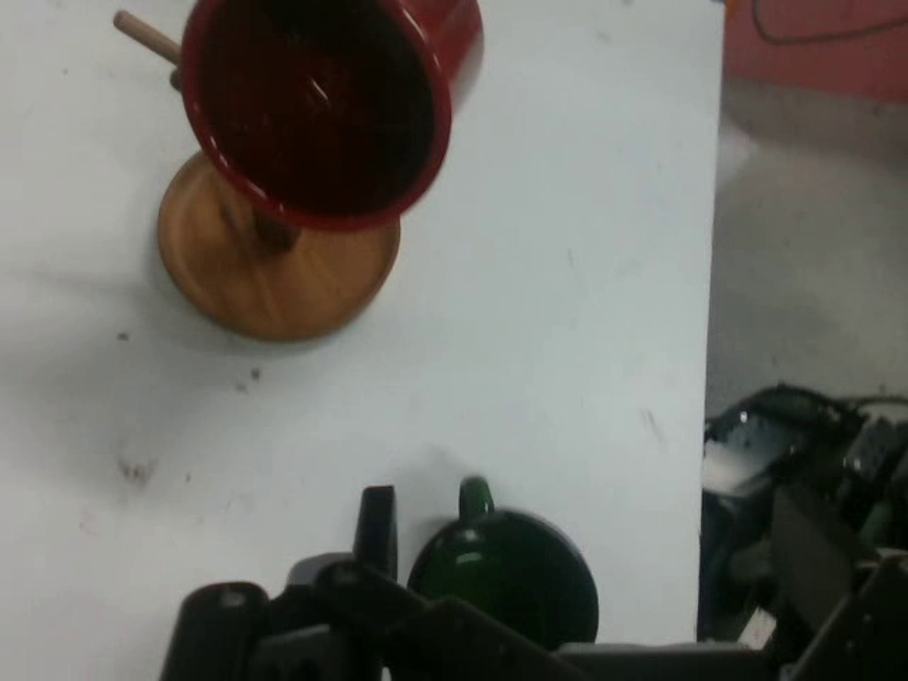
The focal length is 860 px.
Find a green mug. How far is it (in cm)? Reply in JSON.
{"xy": [508, 571], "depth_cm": 47.5}
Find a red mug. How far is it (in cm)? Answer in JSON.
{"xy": [318, 107], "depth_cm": 36.7}
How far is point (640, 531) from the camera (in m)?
0.502
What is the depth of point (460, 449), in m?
0.510
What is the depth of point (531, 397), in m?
0.527
